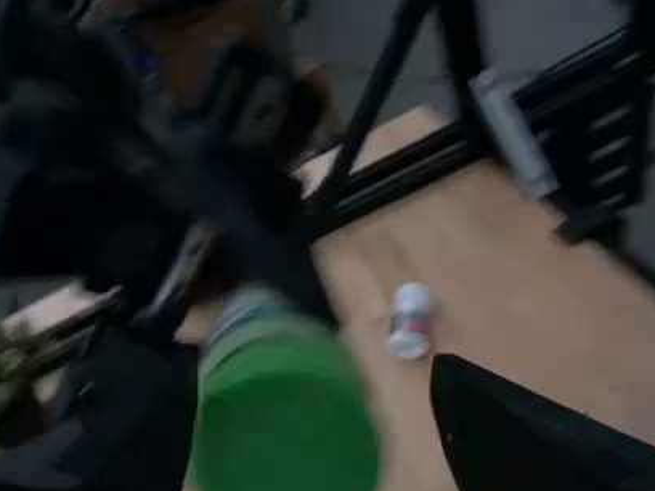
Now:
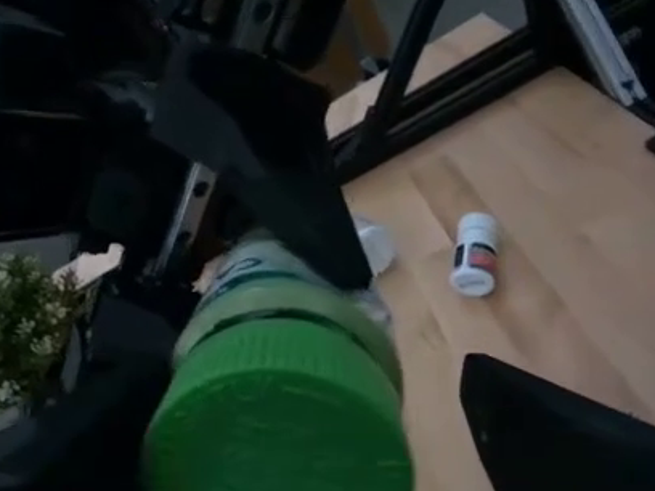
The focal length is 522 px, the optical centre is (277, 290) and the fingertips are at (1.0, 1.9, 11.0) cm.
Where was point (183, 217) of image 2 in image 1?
[179, 270]
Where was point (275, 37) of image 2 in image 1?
[267, 133]
